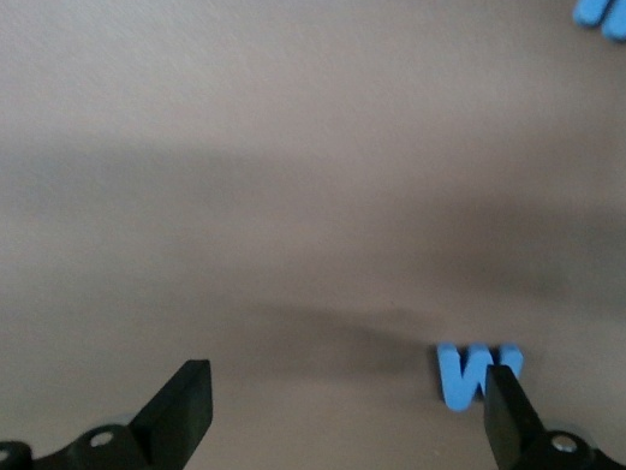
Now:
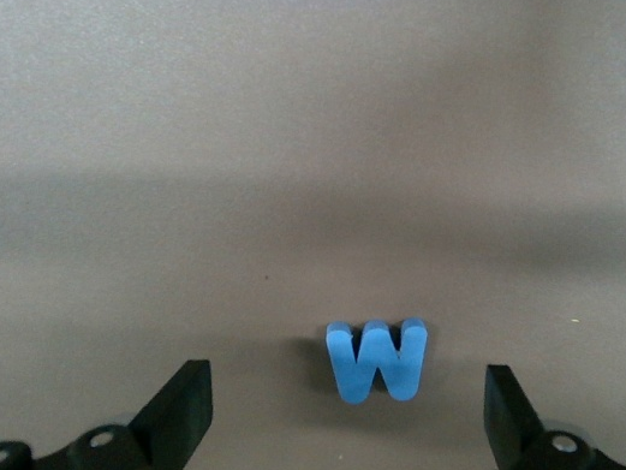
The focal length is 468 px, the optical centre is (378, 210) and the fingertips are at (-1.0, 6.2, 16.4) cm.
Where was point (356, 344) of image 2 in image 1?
[463, 362]
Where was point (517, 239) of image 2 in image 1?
[604, 285]
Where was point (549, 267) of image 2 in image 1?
out of view
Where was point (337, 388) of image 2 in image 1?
[443, 397]
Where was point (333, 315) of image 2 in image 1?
[446, 339]
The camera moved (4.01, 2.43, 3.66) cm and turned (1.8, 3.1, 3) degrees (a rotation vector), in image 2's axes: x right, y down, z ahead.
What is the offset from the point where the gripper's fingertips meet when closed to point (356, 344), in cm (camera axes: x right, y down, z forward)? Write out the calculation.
Match in image 1: (463, 362)
Lens distortion: small
With the camera's turn undone = (463, 362) rotated by (-1.8, -3.1, -3) degrees = (446, 373)
Shift in x = 446 - 356 = 90 px
Pixels from centre = 446 - 378 = 68 px
Depth = (focal length * move right - pixels from centre * move ahead) / shift = (468 * 4.01 - 68 * 3.66) / 90 = (1876.68 - 248.88) / 90 = 1627.8 / 90 = 18.1 cm
Right of the camera = (x - centre x) * depth / focal length = (356 - 378) * 18.1 / 468 = -0.9 cm
Down from the camera = (y - centre y) * depth / focal length = (344 - 210) * 18.1 / 468 = 5.2 cm
Offset = (right, down, depth) - fingertips = (-0.9, 5.2, 18.1) - (-1.0, 6.2, 16.4) = (0.1, -1.0, 1.7) cm
Between the fingers? no
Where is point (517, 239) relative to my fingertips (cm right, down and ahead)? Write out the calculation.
Match in image 1: (604, 285)
Lens distortion: small
With the camera's turn undone = (604, 285) rotated by (-1.8, -3.1, -3) degrees = (578, 287)
Shift in x = 578 - 517 = 61 px
Pixels from centre = 578 - 378 = 200 px
Depth = (focal length * move right - pixels from centre * move ahead) / shift = (468 * 4.01 - 200 * 3.66) / 61 = (1876.68 - 732) / 61 = 1144.68 / 61 = 18.8 cm
Right of the camera = (x - centre x) * depth / focal length = (517 - 378) * 18.8 / 468 = 5.6 cm
Down from the camera = (y - centre y) * depth / focal length = (239 - 210) * 18.8 / 468 = 1.2 cm
Offset = (right, down, depth) - fingertips = (5.6, 1.2, 18.8) - (-1.0, 6.2, 16.4) = (6.6, -5.0, 2.4) cm
Between the fingers? no
